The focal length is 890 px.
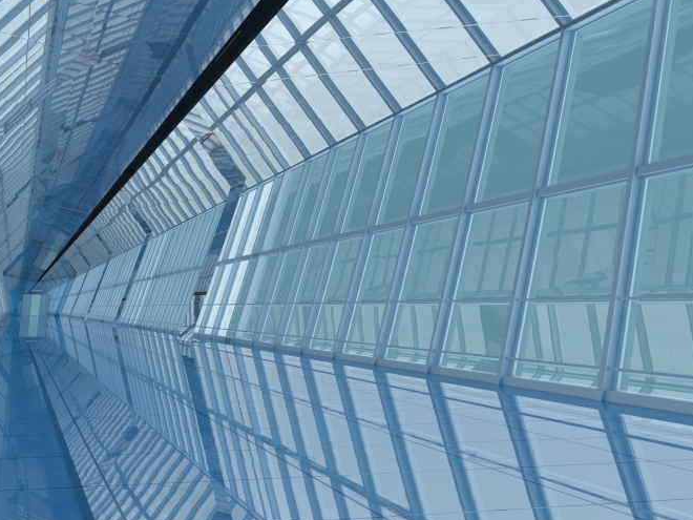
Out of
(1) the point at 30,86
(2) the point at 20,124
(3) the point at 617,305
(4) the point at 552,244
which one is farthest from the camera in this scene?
(4) the point at 552,244

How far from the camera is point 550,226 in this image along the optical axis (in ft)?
131

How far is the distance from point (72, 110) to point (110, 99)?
5.13ft

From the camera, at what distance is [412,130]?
38729 millimetres

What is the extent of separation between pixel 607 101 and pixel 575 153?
4.14 metres

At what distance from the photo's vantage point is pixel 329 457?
221 inches

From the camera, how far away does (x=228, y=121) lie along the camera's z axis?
577 inches

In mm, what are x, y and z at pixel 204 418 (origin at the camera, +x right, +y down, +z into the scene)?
(-1097, 1152, 7417)

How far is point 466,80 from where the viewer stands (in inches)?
579

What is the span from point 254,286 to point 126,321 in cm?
1967

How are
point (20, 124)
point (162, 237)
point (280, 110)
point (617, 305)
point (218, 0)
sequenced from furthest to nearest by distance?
1. point (162, 237)
2. point (20, 124)
3. point (280, 110)
4. point (617, 305)
5. point (218, 0)

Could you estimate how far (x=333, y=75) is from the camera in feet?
40.3

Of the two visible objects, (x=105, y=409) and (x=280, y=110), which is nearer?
(x=105, y=409)

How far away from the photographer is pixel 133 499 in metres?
4.33

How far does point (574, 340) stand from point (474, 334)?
20.1 ft

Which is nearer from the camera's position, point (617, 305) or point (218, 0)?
point (218, 0)

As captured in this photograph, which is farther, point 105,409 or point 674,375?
point 674,375

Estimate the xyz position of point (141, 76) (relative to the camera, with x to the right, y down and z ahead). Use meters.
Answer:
(-2.71, -2.35, 11.49)

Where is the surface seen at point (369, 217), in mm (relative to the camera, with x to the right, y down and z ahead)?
(424, -801, 17210)

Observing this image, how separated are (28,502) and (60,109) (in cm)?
1122

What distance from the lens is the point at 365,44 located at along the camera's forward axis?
35.0 feet

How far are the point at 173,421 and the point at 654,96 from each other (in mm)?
6117

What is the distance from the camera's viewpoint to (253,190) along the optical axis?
82.9 ft
